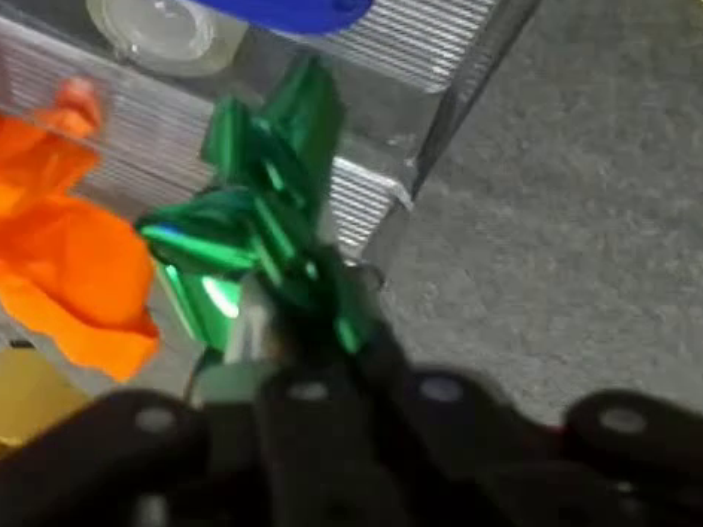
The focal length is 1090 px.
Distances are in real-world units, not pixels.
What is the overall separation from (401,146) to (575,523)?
0.226m

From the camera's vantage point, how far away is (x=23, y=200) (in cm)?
31.2

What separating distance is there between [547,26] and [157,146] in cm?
12.1

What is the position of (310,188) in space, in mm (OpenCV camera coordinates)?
(-6, -11, 169)

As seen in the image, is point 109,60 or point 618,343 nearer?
point 109,60

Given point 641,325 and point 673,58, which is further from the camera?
point 641,325

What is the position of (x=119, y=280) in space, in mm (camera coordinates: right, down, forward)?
(-70, 5, 329)

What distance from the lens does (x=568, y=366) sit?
50.2cm

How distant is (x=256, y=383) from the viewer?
14.3 centimetres

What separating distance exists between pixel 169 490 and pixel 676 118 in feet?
0.917

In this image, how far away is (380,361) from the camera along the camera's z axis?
0.466ft

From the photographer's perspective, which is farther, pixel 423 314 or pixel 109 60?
pixel 423 314

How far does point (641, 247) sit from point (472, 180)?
0.205 ft

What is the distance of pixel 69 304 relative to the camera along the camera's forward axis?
32.1 centimetres

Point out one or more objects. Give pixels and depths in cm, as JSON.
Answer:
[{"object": "bow", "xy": [209, 228], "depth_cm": 16.5}]

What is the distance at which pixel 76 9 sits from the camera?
0.294m

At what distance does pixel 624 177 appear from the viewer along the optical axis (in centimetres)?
39.0

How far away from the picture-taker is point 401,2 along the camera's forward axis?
0.296 m
